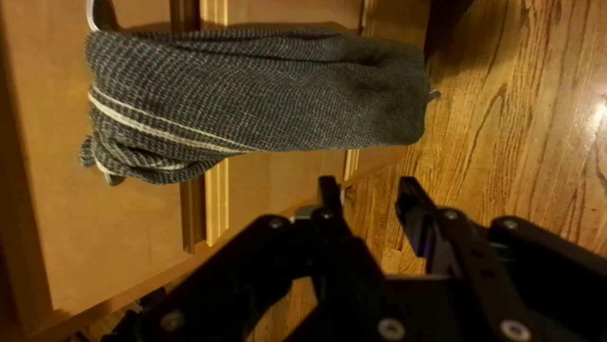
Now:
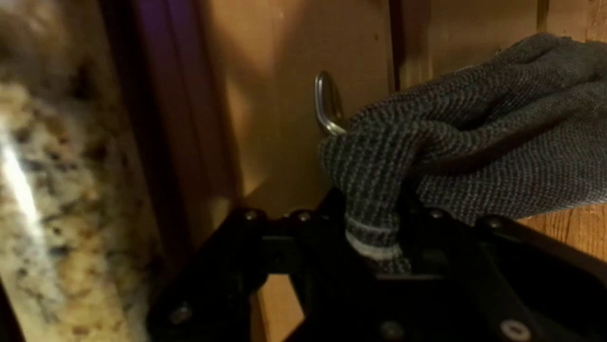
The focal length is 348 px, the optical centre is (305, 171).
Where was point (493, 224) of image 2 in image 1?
on the gripper
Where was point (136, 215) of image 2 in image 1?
out of view
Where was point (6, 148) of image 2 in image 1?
out of view
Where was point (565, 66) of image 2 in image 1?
[323, 46]
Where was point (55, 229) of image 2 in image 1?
out of view
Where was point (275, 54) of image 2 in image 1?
out of view
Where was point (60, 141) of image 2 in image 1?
out of view
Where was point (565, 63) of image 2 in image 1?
[326, 44]
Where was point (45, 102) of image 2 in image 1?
out of view
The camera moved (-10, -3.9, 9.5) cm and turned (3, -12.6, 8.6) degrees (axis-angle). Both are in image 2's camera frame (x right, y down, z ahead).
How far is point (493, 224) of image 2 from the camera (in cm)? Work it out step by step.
Same point in image 1: it moves with the camera, so can't triangulate
Estimated depth ≈ 12.0 cm
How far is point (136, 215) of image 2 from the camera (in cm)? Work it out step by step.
Same point in image 1: out of view, so can't triangulate
Estimated depth ≈ 8.6 cm
